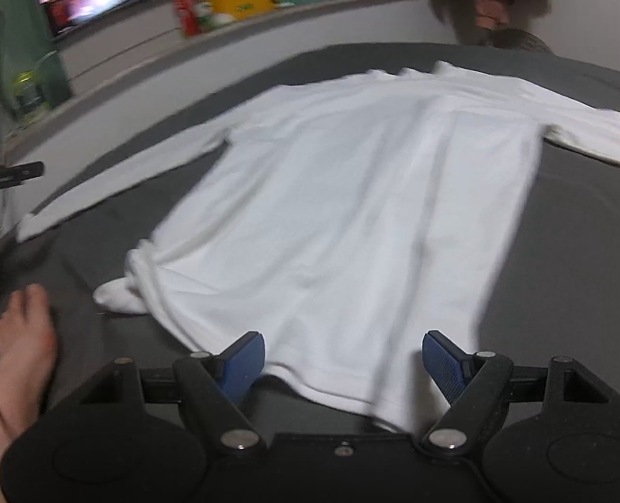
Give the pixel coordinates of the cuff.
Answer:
(34, 225)

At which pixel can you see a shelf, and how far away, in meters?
(290, 15), 0.863 meters

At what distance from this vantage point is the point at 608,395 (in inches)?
2.16

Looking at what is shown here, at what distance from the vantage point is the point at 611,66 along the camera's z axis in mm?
1100

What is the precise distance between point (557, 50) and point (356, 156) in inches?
70.31

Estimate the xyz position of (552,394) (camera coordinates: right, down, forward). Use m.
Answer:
(0.054, 0.033, 0.062)

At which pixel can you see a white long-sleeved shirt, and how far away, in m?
[362,210], 0.272 m

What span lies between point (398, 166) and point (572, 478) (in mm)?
296

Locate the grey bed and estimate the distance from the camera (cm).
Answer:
(600, 258), 18.3 cm

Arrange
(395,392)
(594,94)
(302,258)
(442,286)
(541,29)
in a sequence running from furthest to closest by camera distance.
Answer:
1. (541,29)
2. (594,94)
3. (302,258)
4. (442,286)
5. (395,392)

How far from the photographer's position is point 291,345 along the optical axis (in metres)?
0.19

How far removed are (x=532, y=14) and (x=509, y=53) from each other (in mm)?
1226

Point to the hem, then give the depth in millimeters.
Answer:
[119, 296], 243 millimeters

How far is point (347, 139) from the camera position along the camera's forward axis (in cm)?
38.0

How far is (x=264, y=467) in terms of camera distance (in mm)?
50

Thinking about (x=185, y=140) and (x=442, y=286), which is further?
(x=185, y=140)

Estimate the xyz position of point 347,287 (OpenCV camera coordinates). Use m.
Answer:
(0.023, 0.023, 0.221)

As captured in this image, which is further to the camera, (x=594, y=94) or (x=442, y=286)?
(x=594, y=94)

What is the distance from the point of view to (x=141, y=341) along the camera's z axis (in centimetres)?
23.2

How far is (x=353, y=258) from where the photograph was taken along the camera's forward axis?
23.8 cm

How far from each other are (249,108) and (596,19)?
176.6 centimetres

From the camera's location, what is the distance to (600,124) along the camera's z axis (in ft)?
0.95
